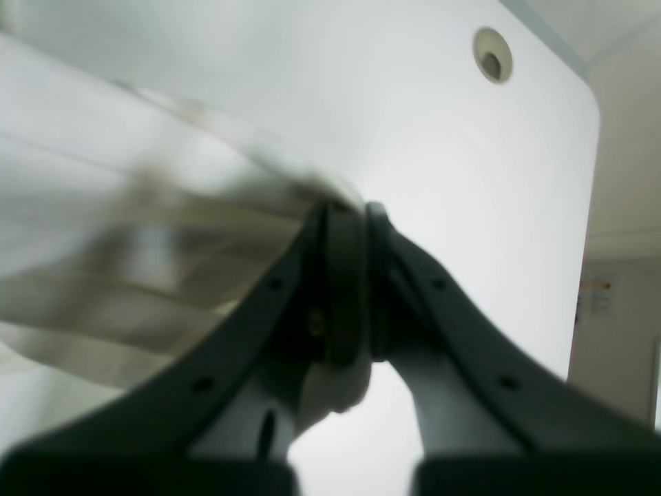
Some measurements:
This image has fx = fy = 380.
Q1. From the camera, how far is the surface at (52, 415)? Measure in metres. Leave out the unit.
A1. 0.222

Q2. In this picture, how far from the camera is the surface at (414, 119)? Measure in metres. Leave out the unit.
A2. 0.372

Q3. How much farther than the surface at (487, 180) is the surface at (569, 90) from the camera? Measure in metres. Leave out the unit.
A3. 0.094

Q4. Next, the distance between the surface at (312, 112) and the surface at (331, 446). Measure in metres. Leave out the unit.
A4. 0.276

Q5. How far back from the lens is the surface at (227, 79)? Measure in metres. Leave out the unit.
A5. 0.293

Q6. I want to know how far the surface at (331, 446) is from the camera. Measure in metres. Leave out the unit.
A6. 0.305

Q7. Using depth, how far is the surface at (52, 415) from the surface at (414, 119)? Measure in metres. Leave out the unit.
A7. 0.360

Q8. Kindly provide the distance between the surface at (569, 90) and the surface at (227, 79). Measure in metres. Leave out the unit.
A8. 0.474

